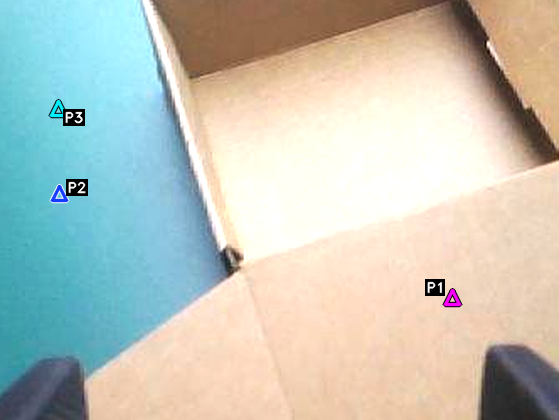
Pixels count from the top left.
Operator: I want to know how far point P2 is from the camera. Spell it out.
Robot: Fifty-two centimetres
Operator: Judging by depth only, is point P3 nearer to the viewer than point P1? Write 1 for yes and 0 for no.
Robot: 0
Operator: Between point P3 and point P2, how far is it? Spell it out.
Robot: Six centimetres
